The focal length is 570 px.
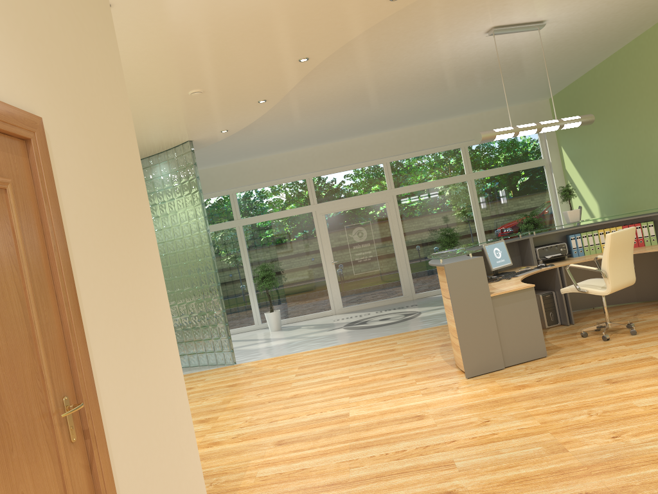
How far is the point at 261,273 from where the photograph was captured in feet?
36.7

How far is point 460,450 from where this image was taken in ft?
12.0

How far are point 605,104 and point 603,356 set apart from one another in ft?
18.9

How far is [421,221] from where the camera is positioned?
11855 millimetres

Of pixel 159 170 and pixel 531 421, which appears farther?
pixel 159 170

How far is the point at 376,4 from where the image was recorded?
4.75 meters

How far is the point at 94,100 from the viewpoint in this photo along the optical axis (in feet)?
8.65

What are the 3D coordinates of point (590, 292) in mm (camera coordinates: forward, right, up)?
(5702, 2614, -460)

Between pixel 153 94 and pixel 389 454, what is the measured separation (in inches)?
168

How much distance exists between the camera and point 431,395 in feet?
16.3

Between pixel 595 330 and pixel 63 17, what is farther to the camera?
pixel 595 330

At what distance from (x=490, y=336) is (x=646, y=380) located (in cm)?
136

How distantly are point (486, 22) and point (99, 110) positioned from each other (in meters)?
4.84

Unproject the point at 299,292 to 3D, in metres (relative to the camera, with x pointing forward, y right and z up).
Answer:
(11.95, -0.61, -0.95)

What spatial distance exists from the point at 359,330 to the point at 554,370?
4481 mm

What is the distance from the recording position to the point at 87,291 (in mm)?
2200

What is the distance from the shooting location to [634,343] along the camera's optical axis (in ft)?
17.6

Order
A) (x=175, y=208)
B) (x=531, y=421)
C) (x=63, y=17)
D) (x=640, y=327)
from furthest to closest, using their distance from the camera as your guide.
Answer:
(x=175, y=208) → (x=640, y=327) → (x=531, y=421) → (x=63, y=17)

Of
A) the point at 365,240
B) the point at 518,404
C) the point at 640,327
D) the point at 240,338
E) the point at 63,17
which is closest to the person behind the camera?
the point at 63,17

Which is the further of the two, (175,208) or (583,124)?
(175,208)

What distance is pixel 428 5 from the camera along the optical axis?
5.40 meters

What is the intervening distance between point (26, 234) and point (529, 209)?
11180 mm

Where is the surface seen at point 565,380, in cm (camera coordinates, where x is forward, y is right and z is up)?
(466, 194, -109)
